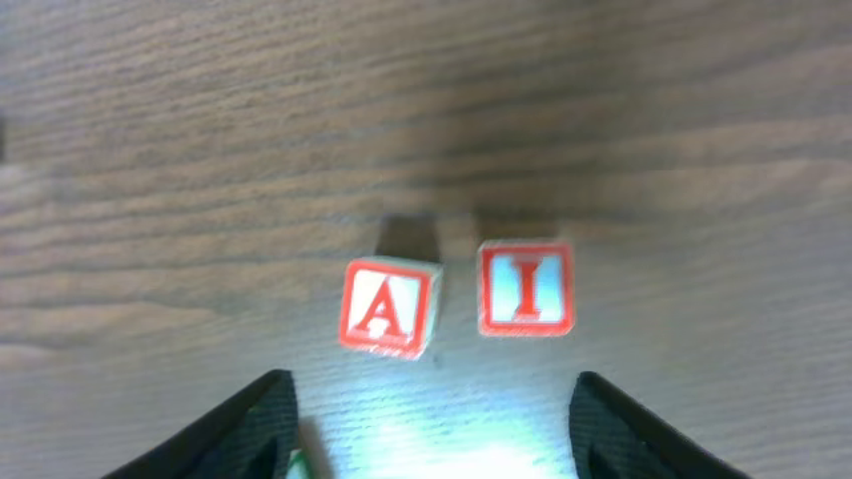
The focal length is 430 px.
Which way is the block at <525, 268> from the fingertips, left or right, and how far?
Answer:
Measured sideways from the fingers, the position of the block at <525, 268> is 0.032 meters to the right.
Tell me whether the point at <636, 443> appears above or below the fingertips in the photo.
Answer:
The point at <636, 443> appears below the fingertips in the photo.
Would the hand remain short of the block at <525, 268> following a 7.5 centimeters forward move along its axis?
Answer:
no
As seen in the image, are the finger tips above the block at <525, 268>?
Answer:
No.
